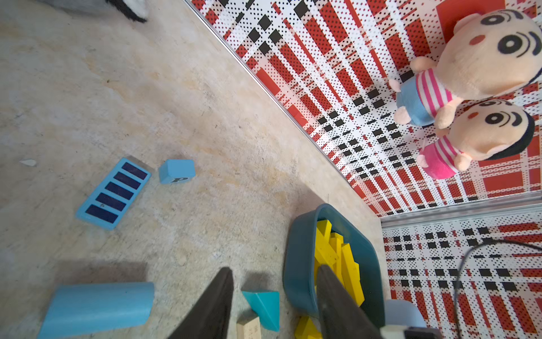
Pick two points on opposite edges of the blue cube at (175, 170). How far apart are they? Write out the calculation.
Actual span ≈ 3.7 cm
Opposite edges: (159, 172), (194, 169)
Span in pixels = √((194 - 159)² + (172 - 169)²) = 35 px
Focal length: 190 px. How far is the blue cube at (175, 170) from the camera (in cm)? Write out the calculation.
Depth = focal length × actual span / span in pixels = 190 × 3.7 / 35 = 20.1 cm
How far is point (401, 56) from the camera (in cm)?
37.2
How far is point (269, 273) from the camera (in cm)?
28.6
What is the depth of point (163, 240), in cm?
20.0
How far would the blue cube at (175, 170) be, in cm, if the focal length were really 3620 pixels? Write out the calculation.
Depth = focal length × actual span / span in pixels = 3620 × 3.7 / 35 = 382.7 cm
